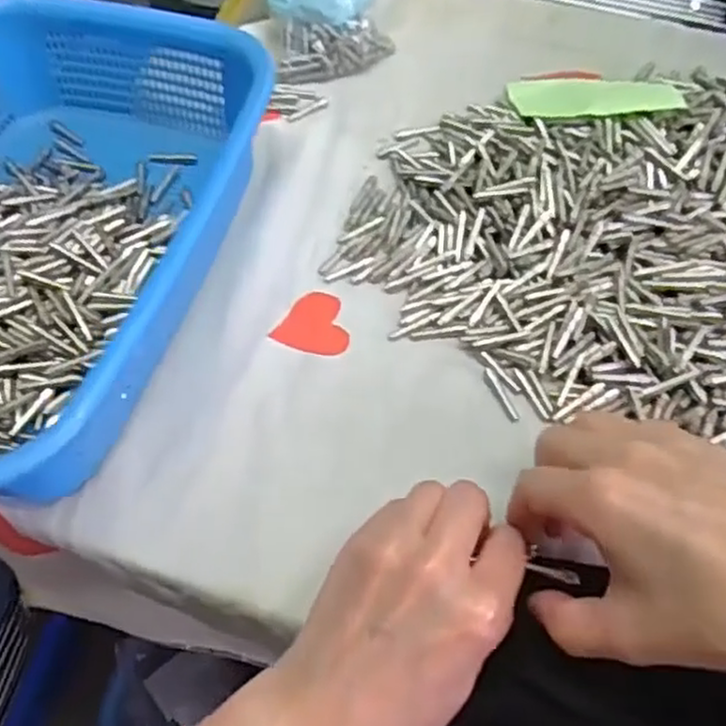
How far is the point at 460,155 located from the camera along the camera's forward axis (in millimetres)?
420

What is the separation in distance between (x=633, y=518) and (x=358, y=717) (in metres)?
0.110

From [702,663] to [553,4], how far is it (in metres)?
0.424

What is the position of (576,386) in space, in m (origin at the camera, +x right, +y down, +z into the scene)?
(0.101, 0.011, 0.346)

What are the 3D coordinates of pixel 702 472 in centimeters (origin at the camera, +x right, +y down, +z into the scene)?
(11.5, 3.7, 24.8)

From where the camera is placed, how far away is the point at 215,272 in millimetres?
384

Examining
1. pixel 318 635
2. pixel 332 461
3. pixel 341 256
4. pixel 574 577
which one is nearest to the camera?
pixel 318 635

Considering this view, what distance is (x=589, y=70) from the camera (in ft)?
1.522

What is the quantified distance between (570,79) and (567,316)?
183 mm

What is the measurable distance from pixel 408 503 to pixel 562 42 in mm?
355

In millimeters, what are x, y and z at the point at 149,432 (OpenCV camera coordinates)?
(-101, 33, 334)

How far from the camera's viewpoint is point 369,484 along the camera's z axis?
32.7 centimetres

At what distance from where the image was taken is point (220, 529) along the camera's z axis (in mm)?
317

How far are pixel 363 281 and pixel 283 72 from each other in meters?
0.175

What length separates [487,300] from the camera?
0.373 m

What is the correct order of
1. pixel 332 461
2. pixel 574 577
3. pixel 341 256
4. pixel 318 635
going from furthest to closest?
pixel 341 256 → pixel 332 461 → pixel 574 577 → pixel 318 635

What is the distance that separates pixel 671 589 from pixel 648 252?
0.697ft

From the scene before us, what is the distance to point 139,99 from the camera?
1.451ft

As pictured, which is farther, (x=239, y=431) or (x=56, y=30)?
(x=56, y=30)

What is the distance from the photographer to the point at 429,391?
0.350m

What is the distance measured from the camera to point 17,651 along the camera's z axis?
2.899 ft

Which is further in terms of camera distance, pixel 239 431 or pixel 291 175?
pixel 291 175
